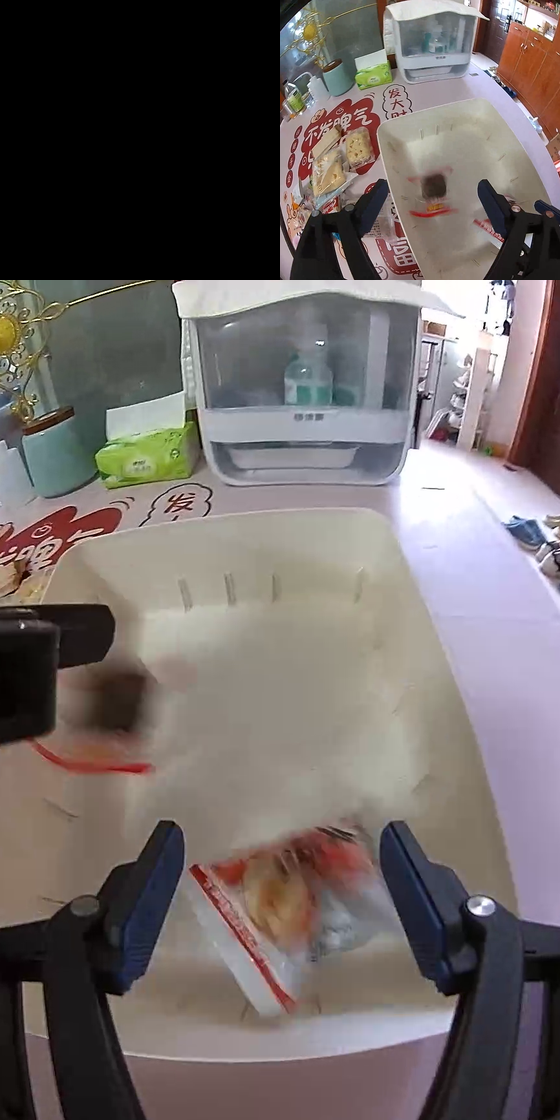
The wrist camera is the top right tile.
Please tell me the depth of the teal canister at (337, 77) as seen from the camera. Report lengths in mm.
around 389 mm
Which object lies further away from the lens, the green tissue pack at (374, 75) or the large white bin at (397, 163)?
the green tissue pack
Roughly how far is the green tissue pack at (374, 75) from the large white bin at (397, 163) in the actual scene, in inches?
around 13.1 in
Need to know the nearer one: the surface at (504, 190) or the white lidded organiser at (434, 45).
the surface at (504, 190)
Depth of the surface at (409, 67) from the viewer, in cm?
around 36.3 cm
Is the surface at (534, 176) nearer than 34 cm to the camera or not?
yes
